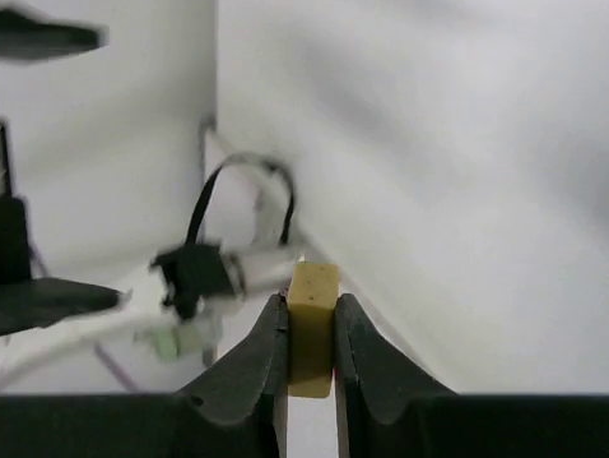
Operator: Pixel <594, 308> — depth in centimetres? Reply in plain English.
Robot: About 29.1 centimeters.
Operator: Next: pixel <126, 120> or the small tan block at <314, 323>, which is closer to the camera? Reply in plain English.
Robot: The small tan block at <314, 323> is closest.
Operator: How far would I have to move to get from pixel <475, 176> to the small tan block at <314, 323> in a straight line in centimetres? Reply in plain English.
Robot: The distance is about 26.1 centimeters.
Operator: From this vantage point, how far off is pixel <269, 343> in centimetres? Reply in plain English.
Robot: Somewhere near 10.2 centimeters.
